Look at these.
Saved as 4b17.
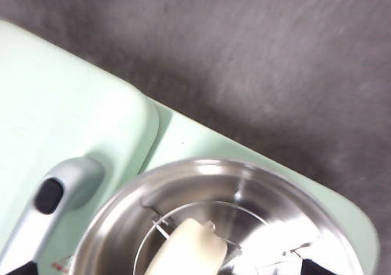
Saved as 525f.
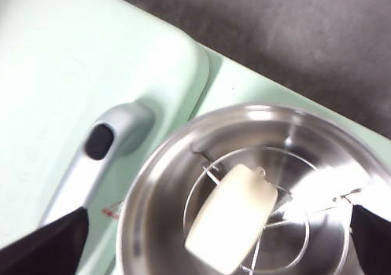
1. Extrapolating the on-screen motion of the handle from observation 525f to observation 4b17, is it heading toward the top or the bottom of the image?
The bottom
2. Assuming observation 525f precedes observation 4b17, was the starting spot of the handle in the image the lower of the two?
No
